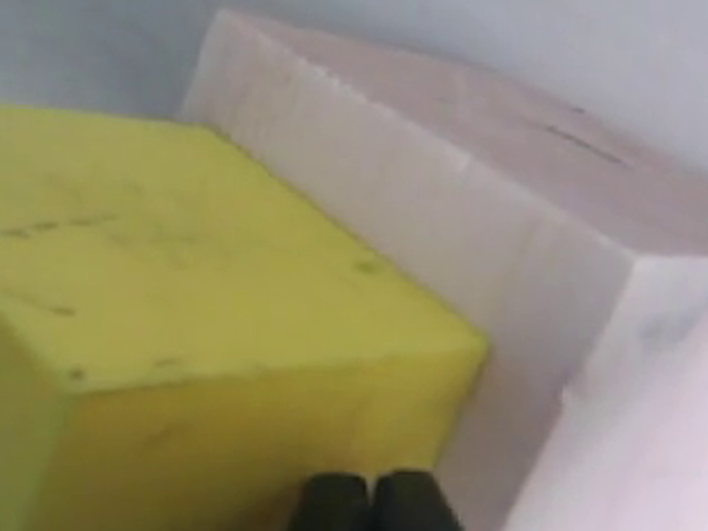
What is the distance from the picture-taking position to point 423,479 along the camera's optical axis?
11.4 cm

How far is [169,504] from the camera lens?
0.106 meters

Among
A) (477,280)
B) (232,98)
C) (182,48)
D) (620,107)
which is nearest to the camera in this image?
(477,280)

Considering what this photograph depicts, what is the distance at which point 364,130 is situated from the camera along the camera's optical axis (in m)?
0.148

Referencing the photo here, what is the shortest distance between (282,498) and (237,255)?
2.8cm

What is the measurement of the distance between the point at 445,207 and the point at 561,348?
24 millimetres

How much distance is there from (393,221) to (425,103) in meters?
0.024

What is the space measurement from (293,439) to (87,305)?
0.084 ft

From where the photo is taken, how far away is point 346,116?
0.151 metres

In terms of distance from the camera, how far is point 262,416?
0.109m

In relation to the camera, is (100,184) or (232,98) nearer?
(100,184)

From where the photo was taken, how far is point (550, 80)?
0.730 feet

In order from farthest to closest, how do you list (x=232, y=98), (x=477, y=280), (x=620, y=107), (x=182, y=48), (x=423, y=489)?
(x=182, y=48) > (x=620, y=107) > (x=232, y=98) > (x=477, y=280) > (x=423, y=489)

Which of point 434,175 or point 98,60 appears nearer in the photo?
point 434,175

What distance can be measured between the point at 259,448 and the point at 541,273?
41 millimetres

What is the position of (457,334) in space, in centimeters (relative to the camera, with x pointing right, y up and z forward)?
(1.2, -0.8, 13.2)

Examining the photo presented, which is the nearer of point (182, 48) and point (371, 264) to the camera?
point (371, 264)

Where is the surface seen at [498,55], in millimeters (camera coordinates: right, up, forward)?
(30, 43, 230)

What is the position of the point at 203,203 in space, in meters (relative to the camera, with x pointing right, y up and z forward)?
(-0.019, 0.008, 0.138)

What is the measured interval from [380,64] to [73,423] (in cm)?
10.3

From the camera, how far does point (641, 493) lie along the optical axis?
165mm

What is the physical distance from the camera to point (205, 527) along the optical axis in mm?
112

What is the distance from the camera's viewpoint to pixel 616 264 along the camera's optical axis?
12.5 cm
